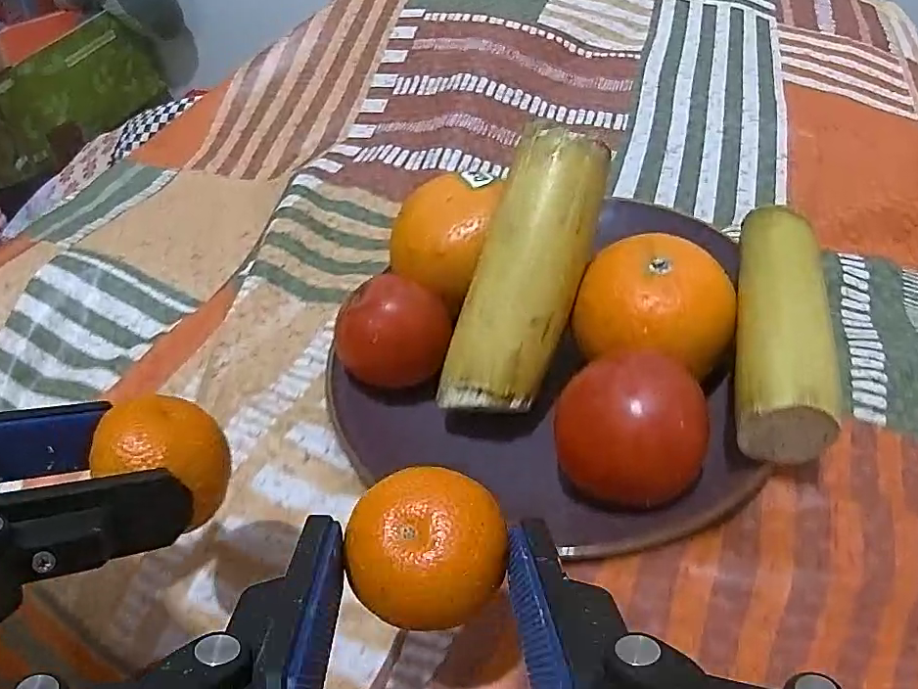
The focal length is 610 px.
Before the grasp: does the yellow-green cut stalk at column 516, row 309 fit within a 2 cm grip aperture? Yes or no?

no

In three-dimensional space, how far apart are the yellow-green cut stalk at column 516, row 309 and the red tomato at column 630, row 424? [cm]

roughly 5.9 cm

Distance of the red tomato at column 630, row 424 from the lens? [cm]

roughly 16.6 cm

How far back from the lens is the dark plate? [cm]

roughly 22.9 cm

